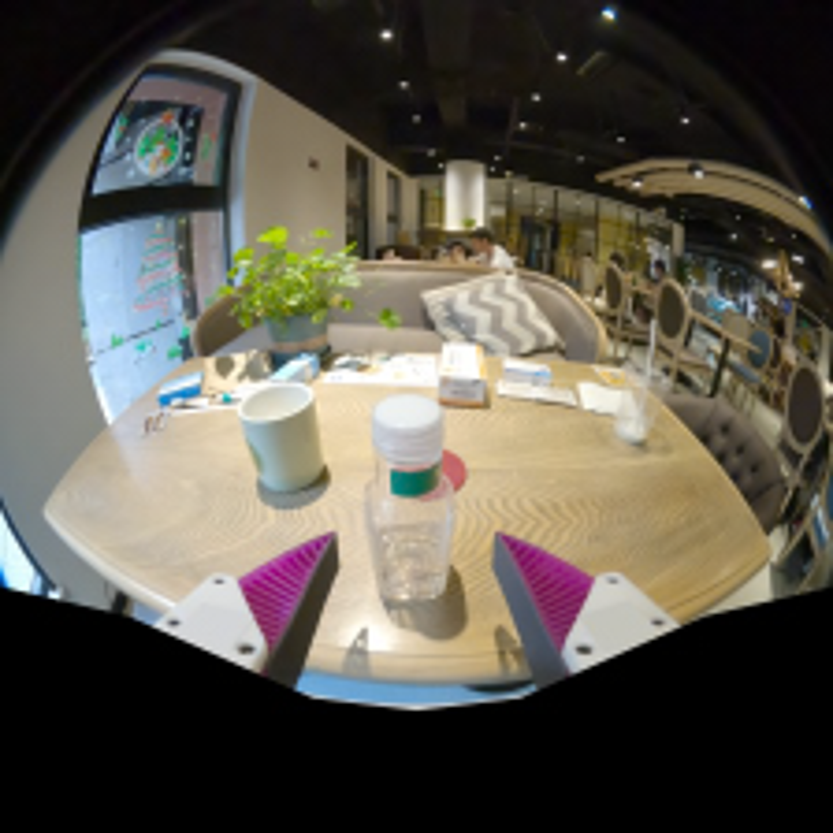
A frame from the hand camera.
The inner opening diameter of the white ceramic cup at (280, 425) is 0.08 m.
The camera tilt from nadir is 58°.
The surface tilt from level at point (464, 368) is 1°.
